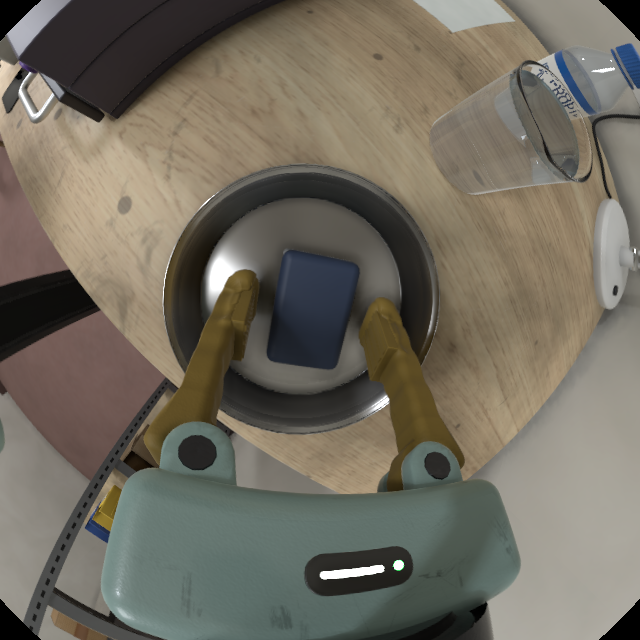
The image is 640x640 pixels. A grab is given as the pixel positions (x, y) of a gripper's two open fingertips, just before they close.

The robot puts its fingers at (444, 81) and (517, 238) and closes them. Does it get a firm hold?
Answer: No

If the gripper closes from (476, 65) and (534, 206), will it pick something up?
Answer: Yes

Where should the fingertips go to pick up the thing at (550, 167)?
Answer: [[476, 73], [540, 200]]

